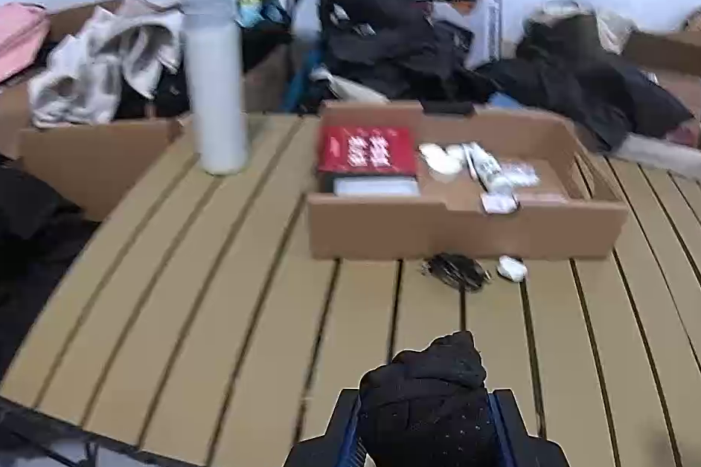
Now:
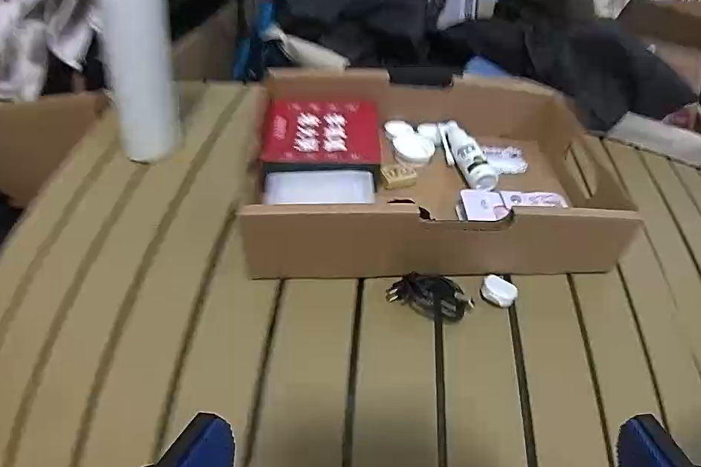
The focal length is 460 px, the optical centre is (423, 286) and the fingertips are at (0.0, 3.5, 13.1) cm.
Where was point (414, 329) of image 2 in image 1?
[443, 296]
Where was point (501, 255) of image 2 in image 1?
[512, 239]
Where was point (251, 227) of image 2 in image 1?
[318, 215]
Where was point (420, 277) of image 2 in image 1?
[448, 255]
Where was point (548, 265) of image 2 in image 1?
[553, 250]
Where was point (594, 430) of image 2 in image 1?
[593, 385]
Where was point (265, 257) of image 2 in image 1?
[326, 240]
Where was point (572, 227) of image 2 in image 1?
[569, 216]
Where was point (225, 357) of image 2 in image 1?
[292, 316]
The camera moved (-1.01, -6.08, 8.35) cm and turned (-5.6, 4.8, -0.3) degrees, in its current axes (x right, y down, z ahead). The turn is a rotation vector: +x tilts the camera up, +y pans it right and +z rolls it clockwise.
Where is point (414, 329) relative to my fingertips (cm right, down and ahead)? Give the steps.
Match in image 1: (443, 296)
Lens distortion: small
Without the rotation = (443, 296) rotated by (5.6, -4.8, 0.3) degrees = (404, 251)
Disparity in y = 251 − 329 = -78 px
Pixels from centre = 251 − 286 = -35 px
Depth = (focal length × move down − pixels from centre × move ahead) / disparity = (460 × (-6.08) − (-35) × 8.35) / (-78) = (-2796.8 − (-292.25)) / (-78) = -2504.55 / (-78) = 32.1 cm
Right of the camera = (x − centre x) × depth / focal length = (414 − 423) × 32.1 / 460 = -0.6 cm
Down from the camera = (y − centre y) × depth / focal length = (329 − 286) × 32.1 / 460 = 3.0 cm
From the fingertips = (right, down, depth) − fingertips = (-0.6, 3.0, 32.1) − (0.0, 3.5, 13.1) = (-0.6, -0.5, 19.0) cm
If I closed now, would that point be between the fingertips? no
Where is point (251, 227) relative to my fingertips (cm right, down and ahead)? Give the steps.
Match in image 1: (318, 215)
Lens distortion: small
Without the rotation = (318, 215) rotated by (5.6, -4.8, 0.3) degrees = (274, 165)
Disparity in y = 165 − 227 = -62 px
Pixels from centre = 165 − 286 = -121 px
Depth = (focal length × move down − pixels from centre × move ahead) / disparity = (460 × (-6.08) − (-121) × 8.35) / (-62) = (-2796.8 − (-1010.35)) / (-62) = -1786.45 / (-62) = 28.8 cm
Right of the camera ≈ -11.4 cm
Down from the camera ≈ -3.9 cm
From the fingertips = (right, down, depth) − fingertips = (-11.4, -3.9, 28.8) − (0.0, 3.5, 13.1) = (-11.4, -7.4, 15.7) cm
If I closed now, would that point be between the fingertips? no
